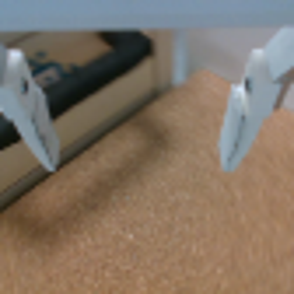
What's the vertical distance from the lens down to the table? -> 37.1 cm.
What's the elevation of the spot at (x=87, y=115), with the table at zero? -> 3.7 cm.
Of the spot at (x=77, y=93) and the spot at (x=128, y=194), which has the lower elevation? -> The spot at (x=128, y=194).
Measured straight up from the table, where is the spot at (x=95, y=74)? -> 15.4 cm.
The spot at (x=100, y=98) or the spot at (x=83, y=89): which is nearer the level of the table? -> The spot at (x=100, y=98).
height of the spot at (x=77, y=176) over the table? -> 0.0 cm.
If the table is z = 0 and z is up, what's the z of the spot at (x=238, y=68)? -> 2.5 cm.
